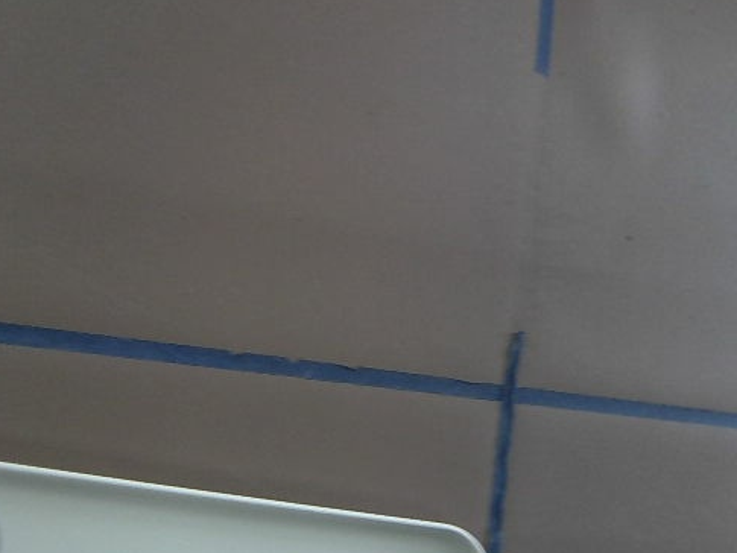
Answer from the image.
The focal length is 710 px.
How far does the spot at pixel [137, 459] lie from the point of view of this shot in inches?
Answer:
13.6 inches.
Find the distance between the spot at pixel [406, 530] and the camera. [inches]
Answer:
15.3 inches.
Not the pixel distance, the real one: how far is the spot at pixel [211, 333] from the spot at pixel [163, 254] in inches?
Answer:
1.9 inches.
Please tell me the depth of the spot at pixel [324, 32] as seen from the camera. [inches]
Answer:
16.5 inches.
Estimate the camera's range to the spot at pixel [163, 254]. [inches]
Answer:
14.3 inches.
